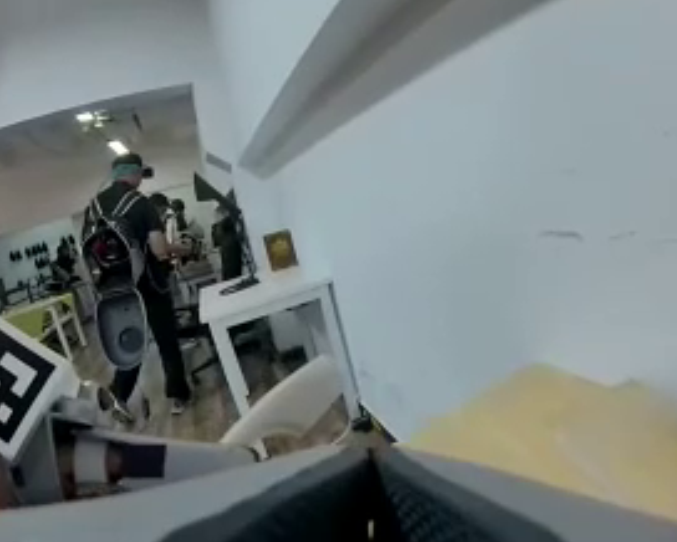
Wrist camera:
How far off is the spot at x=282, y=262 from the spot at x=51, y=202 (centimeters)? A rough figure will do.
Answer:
I'd say 424cm.
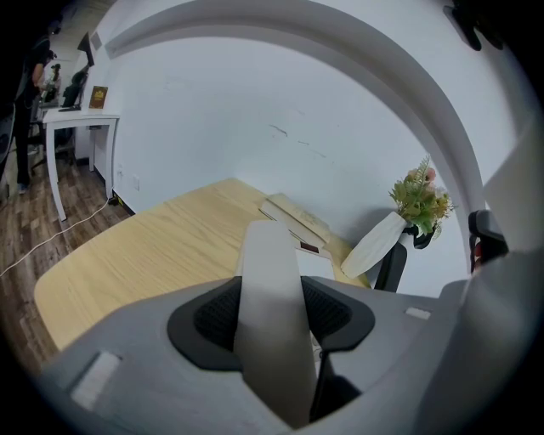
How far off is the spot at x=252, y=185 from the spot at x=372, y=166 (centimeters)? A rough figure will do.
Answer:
I'd say 51cm.
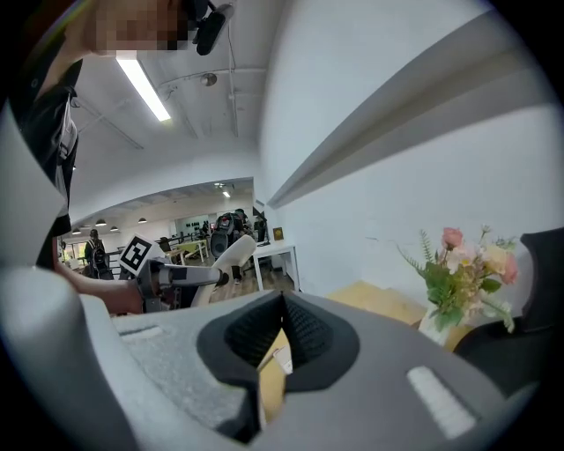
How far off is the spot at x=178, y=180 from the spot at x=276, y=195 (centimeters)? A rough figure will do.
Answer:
I'd say 238cm.
